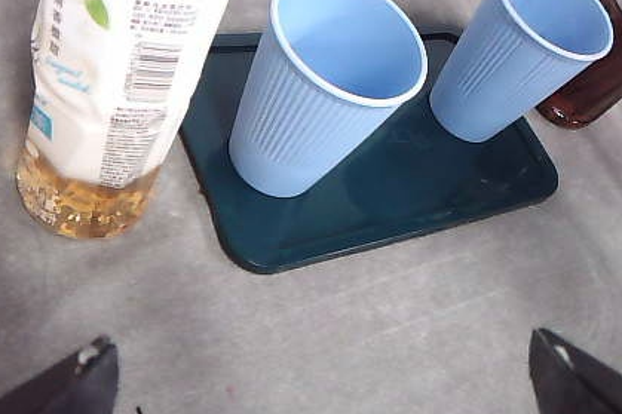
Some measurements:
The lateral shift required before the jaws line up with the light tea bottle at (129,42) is seven centimetres left.
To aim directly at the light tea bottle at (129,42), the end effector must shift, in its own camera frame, up.
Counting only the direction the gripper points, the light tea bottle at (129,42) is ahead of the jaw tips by twelve centimetres.
